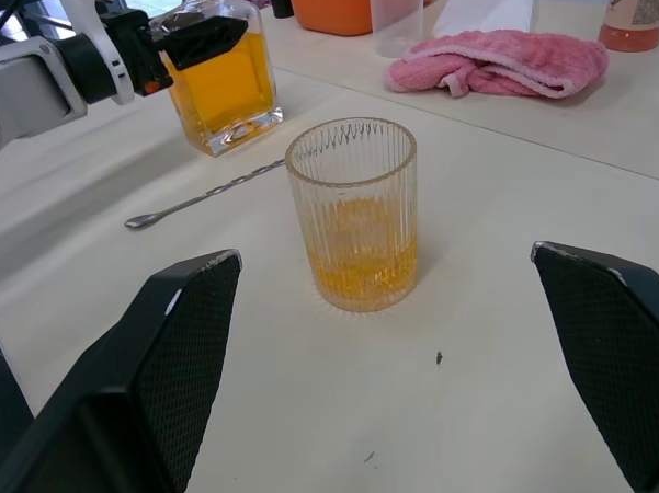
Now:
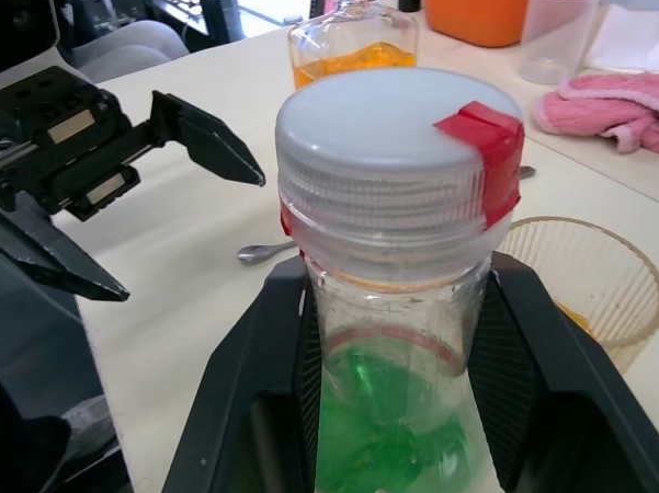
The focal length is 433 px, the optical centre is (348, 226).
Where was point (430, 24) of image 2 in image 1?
[301, 24]
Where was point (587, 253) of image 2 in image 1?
[378, 143]
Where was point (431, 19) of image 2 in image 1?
[300, 19]
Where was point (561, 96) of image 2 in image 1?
[404, 61]
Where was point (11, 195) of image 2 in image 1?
out of view
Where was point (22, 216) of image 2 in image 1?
out of view
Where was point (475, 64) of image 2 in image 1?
[340, 50]
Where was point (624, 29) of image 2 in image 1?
[462, 7]
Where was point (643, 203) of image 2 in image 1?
[470, 130]
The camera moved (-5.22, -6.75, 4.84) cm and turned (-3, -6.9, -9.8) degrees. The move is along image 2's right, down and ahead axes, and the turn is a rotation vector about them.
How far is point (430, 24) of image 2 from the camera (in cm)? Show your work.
Same point in image 1: (301, 24)
Lens distortion: small
Without the rotation = (301, 24) rotated by (3, 6.9, 9.8) degrees = (390, -5)
Shift in x = 390 − 430 = -40 px
Pixels from centre = 390 − 348 = 42 px
Depth = (focal length × move right − pixels from centre × move ahead) ÷ shift = (433 × (-5.22) − 42 × 4.84) ÷ (-40) = (-2260.26 − 203.28) ÷ (-40) = -2463.54 ÷ (-40) = 61.6 cm
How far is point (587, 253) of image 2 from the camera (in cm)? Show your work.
Same point in image 1: (378, 143)
Lens distortion: small
Without the rotation = (378, 143) rotated by (3, 6.9, 9.8) degrees = (448, 129)
Shift in x = 448 − 587 = -139 px
Pixels from centre = 448 − 348 = 100 px
Depth = (focal length × move right − pixels from centre × move ahead) ÷ shift = (433 × (-5.22) − 100 × 4.84) ÷ (-139) = (-2260.26 − 484) ÷ (-139) = -2744.26 ÷ (-139) = 19.7 cm
